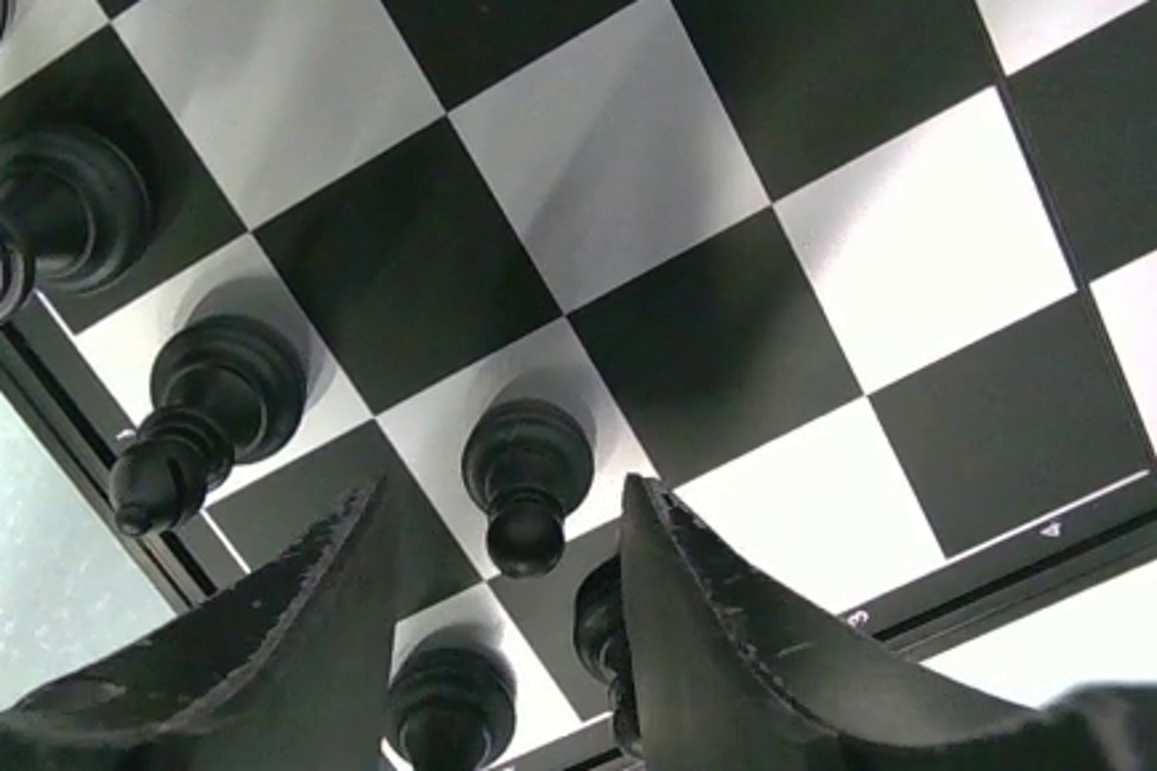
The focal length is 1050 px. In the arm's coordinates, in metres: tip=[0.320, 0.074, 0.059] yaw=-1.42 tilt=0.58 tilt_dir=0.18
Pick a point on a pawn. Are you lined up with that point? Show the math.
Pawn: pixel (526, 481)
Going straight down, the gripper lands at: (508, 487)
Offset right in the image ≈ 0.002 m
Offset up in the image ≈ 0.000 m
Image right, in the arm's axes = (cos(yaw), sin(yaw)) = (cos(-1.42), sin(-1.42)) = (0.150, -0.989)
Image up, in the arm's axes = (-sin(yaw), cos(yaw)) = (0.989, 0.150)
Move = offset right × image right + offset up × image up = 0.002 × (0.150, -0.989) + 0.000 × (0.989, 0.150) = (0.000, -0.002) m
Goal = tip + move = (0.320, 0.074) + (0.000, -0.002) = (0.320, 0.072) m
Distance to move = √(0.000² + (-0.002)²) = 0.002 m
Lined up (within 0.02 m)? 0.002 < 0.02, so yes
